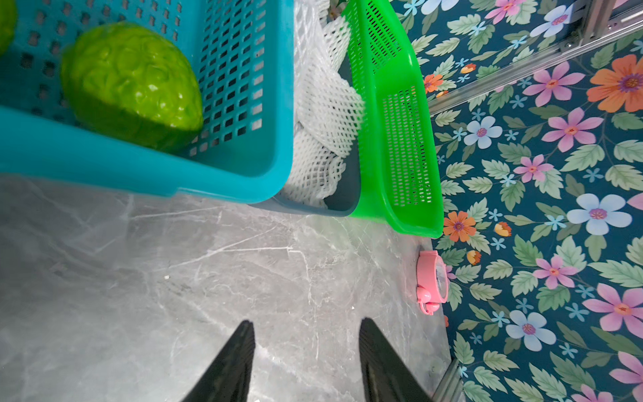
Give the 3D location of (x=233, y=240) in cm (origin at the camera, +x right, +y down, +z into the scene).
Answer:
(-8.4, 3.5, 21.0)

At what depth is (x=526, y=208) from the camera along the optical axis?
23.82 inches

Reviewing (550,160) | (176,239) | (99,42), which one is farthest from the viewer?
(550,160)

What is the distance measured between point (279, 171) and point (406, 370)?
0.328 feet

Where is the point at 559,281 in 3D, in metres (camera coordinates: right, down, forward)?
(0.555, 0.177, 0.555)

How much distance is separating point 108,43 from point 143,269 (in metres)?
0.130

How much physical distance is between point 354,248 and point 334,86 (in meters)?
0.228

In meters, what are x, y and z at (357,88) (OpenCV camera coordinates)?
(0.043, -0.129, 0.279)

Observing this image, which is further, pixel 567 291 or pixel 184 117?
pixel 567 291

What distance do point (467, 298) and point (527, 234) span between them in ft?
0.729

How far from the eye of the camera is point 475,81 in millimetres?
691

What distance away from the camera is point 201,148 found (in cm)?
16.9

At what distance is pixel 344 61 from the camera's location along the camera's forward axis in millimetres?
298

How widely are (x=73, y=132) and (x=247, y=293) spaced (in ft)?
0.584

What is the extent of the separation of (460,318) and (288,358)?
0.653 meters

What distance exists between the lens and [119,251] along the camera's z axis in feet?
0.478

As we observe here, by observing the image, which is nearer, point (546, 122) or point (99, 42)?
point (99, 42)

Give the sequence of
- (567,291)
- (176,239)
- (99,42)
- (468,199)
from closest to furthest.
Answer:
(99,42) < (176,239) < (567,291) < (468,199)

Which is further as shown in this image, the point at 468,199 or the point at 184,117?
the point at 468,199

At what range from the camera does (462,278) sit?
2.254 ft

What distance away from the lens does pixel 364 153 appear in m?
0.271

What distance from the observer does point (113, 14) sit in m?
0.162

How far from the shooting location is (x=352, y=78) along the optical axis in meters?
0.286
